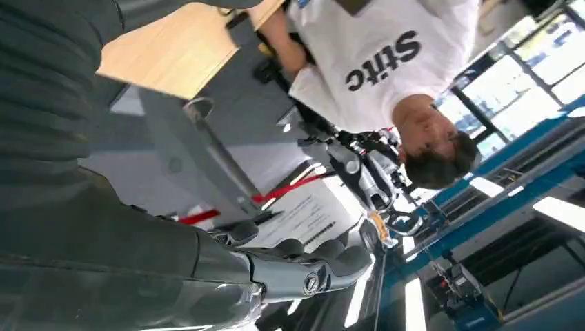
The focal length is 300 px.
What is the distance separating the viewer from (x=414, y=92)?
38.49 inches

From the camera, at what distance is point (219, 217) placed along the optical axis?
60.05 inches

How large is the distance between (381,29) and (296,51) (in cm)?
28.6

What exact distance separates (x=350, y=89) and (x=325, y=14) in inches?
10.02

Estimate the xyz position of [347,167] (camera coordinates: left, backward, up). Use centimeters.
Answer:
(-35.8, -197.0, 0.4)

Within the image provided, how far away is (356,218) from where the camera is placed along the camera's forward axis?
7.22 meters

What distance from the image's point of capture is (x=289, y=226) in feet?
24.96

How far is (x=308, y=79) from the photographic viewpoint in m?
1.07

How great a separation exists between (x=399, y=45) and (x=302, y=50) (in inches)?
12.74

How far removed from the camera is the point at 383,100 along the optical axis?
102.2 centimetres

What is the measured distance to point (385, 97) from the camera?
39.95 inches

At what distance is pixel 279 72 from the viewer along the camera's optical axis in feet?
8.09

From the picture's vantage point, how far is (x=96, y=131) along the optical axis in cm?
178.5

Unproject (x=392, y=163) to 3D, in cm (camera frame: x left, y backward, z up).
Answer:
(-142.9, -429.5, 5.8)

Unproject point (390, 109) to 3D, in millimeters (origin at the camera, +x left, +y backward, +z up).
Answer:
(-333, -1020, 200)
